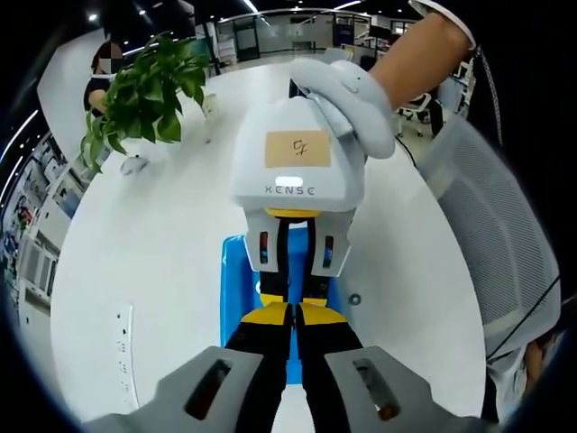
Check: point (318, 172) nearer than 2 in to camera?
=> No.
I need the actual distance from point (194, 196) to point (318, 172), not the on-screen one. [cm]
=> I'd say 34.1 cm.
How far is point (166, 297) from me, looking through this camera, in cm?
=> 22.8 cm or so.
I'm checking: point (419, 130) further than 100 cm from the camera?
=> Yes.
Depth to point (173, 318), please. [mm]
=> Roughly 209 mm from the viewpoint.
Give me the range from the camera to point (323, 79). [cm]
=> Its depth is about 6.7 cm.
